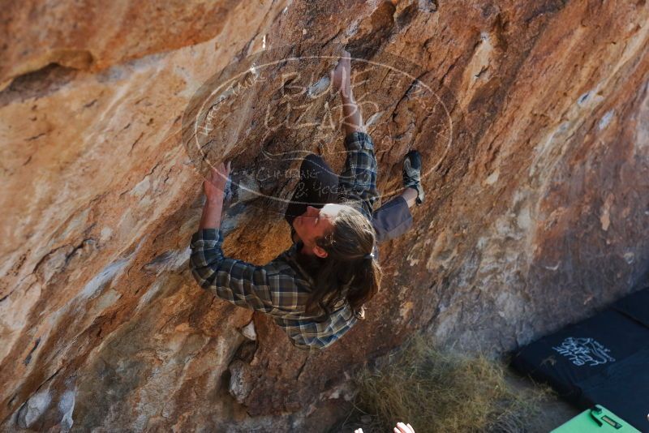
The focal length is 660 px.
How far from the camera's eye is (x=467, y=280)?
138 inches

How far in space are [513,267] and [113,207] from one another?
2568 millimetres

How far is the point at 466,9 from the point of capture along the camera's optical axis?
238 cm

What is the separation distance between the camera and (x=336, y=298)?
1.95 metres

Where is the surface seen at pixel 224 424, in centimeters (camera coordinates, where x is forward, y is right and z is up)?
(293, -45, -93)

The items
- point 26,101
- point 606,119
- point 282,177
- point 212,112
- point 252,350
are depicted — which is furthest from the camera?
point 606,119

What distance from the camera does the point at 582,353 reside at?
3672 millimetres

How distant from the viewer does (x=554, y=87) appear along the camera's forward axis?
9.41ft

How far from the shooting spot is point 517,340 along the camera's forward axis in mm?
3762

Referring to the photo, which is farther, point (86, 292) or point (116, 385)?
point (116, 385)

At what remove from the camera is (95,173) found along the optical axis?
1.51 meters

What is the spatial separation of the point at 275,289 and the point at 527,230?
2.13 meters

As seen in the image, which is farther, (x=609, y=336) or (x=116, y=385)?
(x=609, y=336)

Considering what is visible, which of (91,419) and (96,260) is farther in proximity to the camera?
(91,419)

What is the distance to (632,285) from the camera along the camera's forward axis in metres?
4.32

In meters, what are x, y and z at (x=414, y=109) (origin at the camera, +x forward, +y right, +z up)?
(2.54, 0.35, 0.41)

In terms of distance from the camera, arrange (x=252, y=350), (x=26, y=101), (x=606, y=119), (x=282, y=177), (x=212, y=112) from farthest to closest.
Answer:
(x=606, y=119), (x=252, y=350), (x=282, y=177), (x=212, y=112), (x=26, y=101)

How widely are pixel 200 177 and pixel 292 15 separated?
565 millimetres

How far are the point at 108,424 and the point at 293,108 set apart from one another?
146 cm

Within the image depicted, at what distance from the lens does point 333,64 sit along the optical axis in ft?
7.29

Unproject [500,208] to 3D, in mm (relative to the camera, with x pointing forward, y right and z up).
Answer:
(3385, 909, 40)

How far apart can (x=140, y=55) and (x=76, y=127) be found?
0.20m

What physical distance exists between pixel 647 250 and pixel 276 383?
2812mm
